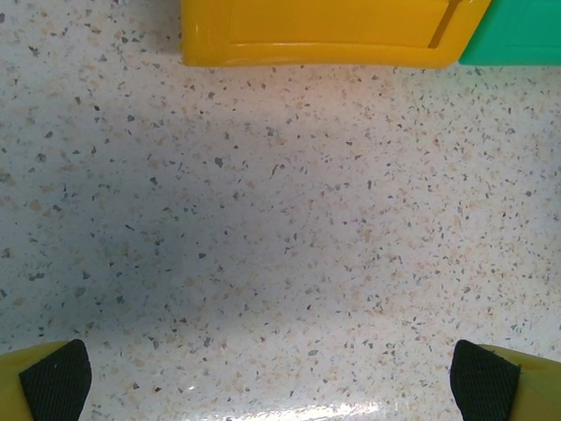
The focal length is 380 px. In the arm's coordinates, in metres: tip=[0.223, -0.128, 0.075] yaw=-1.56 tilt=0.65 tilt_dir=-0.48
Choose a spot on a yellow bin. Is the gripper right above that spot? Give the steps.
Yellow bin: pixel (422, 29)
Going straight down, the gripper lands at: (217, 321)
Error right in the picture ≈ 0.072 m
Error up in the picture ≈ 0.117 m
Picture right, in the arm's axes = (cos(yaw), sin(yaw)) = (cos(-1.56), sin(-1.56)) = (0.011, -1.000)
Picture up, in the arm's axes = (-sin(yaw), cos(yaw)) = (1.000, 0.011)
Move = error right × picture right + error up × picture up = 0.072 × (0.011, -1.000) + 0.117 × (1.000, 0.011) = (0.118, -0.071) m
Target = tip + move = (0.223, -0.128) + (0.118, -0.071) = (0.341, -0.199) m
Distance to move = √(0.118² + (-0.071)²) = 0.138 m
Lined up (within 0.02 m)? 0.138 ≥ 0.02, so no
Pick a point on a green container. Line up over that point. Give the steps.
Green container: pixel (525, 27)
Going straight down, the gripper lands at: (217, 321)
Error right in the picture ≈ 0.122 m
Error up in the picture ≈ 0.125 m
Picture right, in the arm's axes = (cos(yaw), sin(yaw)) = (cos(-1.56), sin(-1.56)) = (0.011, -1.000)
Picture up, in the arm's axes = (-sin(yaw), cos(yaw)) = (1.000, 0.011)
Move = error right × picture right + error up × picture up = 0.122 × (0.011, -1.000) + 0.125 × (1.000, 0.011) = (0.126, -0.121) m
Target = tip + move = (0.223, -0.128) + (0.126, -0.121) = (0.349, -0.249) m
Distance to move = √(0.126² + (-0.121)²) = 0.175 m
Lined up to begin with (within 0.02 m)? 0.175 ≥ 0.02, so no
